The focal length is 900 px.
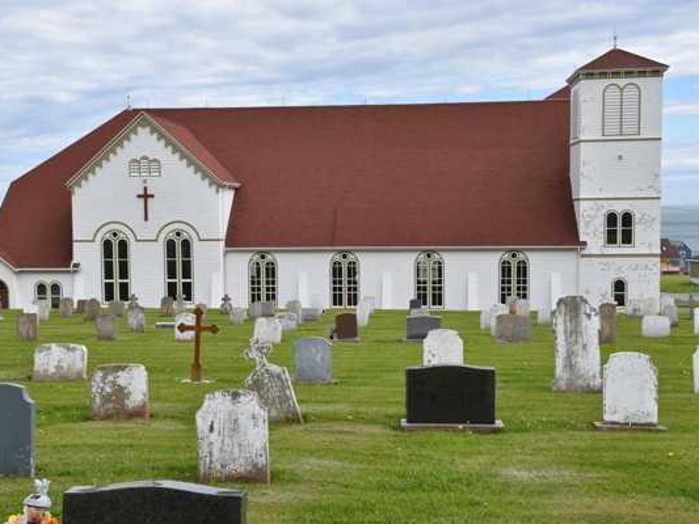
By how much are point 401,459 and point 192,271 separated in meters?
32.3

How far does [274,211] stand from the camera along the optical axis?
144 feet

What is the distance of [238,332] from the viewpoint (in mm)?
30721

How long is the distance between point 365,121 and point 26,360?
28.6 metres

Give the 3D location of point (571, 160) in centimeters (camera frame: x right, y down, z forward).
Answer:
(1062, -487, 4348)

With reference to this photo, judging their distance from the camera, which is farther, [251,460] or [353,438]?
[353,438]

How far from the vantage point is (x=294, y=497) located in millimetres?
10196

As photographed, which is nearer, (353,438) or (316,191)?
(353,438)

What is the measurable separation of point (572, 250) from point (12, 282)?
26.6 m

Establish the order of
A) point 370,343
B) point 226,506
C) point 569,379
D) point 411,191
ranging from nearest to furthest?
point 226,506 → point 569,379 → point 370,343 → point 411,191

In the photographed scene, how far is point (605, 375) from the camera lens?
46.1 feet

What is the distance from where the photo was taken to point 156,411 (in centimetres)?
1520

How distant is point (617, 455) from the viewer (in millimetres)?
12264

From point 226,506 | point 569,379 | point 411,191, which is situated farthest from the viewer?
point 411,191

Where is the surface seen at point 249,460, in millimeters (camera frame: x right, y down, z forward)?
(-1193, 2378, 10814)

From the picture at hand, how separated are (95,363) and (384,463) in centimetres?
1188

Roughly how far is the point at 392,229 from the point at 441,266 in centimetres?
287

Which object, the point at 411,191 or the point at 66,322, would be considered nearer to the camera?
the point at 66,322

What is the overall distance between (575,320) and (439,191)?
2712 centimetres

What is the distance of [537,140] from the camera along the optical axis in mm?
45682

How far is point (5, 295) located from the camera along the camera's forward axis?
43.3 m

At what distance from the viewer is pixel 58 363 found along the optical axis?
18.8 metres

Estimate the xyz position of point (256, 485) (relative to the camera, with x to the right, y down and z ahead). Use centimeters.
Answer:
(-110, 265, 1071)
